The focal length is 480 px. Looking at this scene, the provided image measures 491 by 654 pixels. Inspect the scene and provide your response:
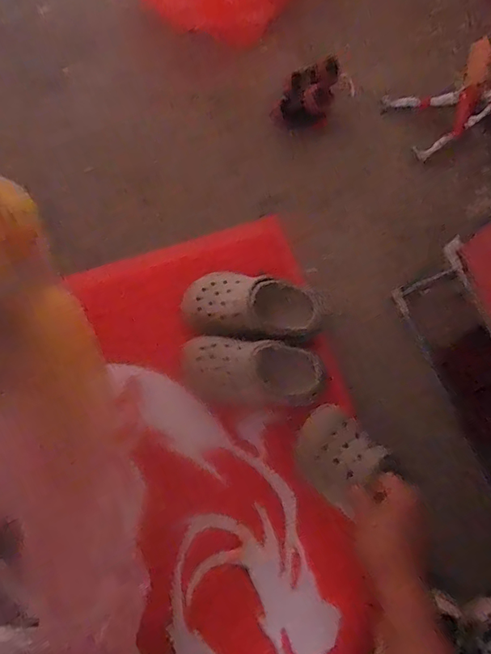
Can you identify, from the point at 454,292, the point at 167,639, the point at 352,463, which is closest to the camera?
the point at 352,463

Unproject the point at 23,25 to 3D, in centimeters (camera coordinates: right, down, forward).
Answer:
(-40.0, -54.5, 89.7)

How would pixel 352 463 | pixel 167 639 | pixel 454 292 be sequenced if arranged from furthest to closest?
pixel 454 292 > pixel 167 639 > pixel 352 463

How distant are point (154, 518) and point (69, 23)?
845 millimetres

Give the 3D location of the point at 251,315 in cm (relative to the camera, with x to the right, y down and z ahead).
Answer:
(0.8, -1.4, 61.4)

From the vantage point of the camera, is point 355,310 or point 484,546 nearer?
point 484,546

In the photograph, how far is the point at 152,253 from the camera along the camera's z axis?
70.1 centimetres

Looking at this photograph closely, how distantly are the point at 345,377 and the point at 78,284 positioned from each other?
0.39 metres

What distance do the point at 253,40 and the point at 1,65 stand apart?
1.679 ft

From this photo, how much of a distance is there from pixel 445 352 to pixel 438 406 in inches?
2.98

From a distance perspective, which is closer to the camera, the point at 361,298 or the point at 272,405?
the point at 272,405

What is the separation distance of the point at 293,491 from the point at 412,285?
0.33 metres

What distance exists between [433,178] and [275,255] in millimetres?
289

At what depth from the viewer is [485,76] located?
75.1cm

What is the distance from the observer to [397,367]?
652 millimetres

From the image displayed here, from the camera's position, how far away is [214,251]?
2.294 ft

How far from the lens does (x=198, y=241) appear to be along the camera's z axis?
0.70 meters

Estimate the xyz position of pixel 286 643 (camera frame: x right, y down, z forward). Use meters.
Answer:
(0.050, 0.383, 0.574)

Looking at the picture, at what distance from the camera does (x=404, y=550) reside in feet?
1.93

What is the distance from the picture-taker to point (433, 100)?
76.4 cm

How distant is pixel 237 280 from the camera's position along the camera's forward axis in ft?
2.09

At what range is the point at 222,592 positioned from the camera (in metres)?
0.59
